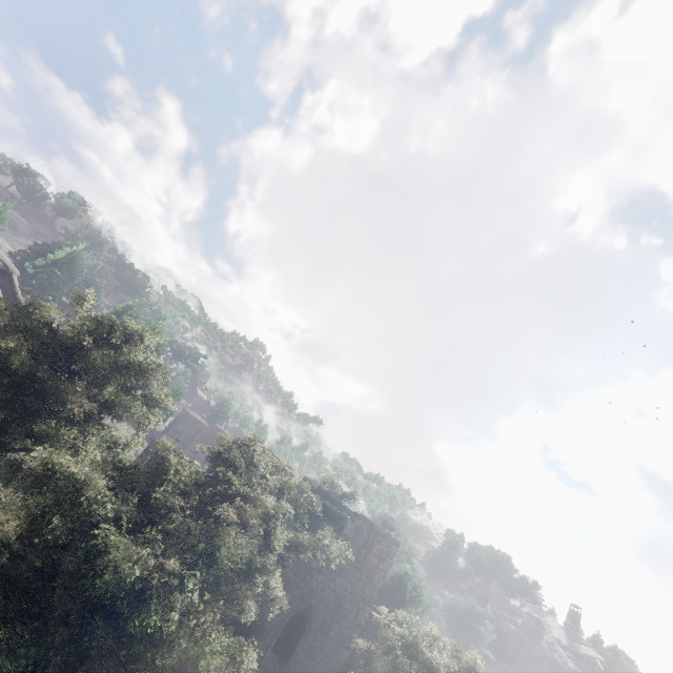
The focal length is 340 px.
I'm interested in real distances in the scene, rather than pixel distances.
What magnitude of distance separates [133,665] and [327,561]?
15.2 meters

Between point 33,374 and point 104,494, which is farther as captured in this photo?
point 33,374

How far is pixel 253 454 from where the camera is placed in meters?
14.6

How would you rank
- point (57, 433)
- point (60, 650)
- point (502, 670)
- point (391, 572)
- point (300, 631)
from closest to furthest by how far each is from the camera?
1. point (60, 650)
2. point (57, 433)
3. point (300, 631)
4. point (391, 572)
5. point (502, 670)

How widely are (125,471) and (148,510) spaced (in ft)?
4.45

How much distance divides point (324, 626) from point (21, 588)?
60.9 ft

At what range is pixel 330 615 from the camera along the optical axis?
20.1 meters

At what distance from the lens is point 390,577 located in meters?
32.9

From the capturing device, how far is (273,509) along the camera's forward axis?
11.6 metres

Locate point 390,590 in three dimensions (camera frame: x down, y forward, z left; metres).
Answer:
(24.65, 32.66, -5.26)

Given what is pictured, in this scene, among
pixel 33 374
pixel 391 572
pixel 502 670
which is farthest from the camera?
pixel 502 670

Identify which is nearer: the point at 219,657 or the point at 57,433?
the point at 219,657

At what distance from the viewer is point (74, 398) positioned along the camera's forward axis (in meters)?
11.8

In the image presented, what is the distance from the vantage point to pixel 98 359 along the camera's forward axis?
42.8ft

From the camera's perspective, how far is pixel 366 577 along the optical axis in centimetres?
2152

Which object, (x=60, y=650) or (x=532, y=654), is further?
(x=532, y=654)

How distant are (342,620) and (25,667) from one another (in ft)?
60.6

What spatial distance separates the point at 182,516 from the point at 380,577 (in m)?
18.0

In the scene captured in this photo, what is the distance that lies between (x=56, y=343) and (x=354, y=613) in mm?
22288

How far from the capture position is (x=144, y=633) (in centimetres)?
668

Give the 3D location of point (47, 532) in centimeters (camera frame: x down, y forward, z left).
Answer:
(390, 668, 573)

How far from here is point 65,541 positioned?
23.5 feet

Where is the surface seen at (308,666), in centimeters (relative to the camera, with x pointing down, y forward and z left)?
(1875, 1914, 159)
